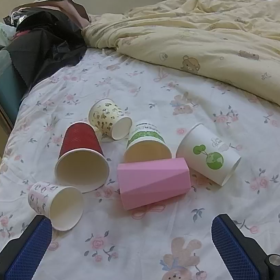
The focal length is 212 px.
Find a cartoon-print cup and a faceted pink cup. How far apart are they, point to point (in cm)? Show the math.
Cartoon-print cup: at (109, 119), depth ≈ 40.4 cm
Faceted pink cup: at (153, 179), depth ≈ 27.8 cm
Difference across the image ≈ 12.5 cm
Depth difference = 40.4 − 27.8 = 12.6 cm
Distance = √(difference across the image² + depth difference²) = √(12.5² + 12.6²) = 17.7 cm
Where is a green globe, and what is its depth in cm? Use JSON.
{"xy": [212, 156], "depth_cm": 27.7}
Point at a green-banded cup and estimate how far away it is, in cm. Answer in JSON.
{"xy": [145, 143], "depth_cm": 31.9}
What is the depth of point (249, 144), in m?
0.320
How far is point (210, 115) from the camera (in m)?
0.401
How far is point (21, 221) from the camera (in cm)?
33.5
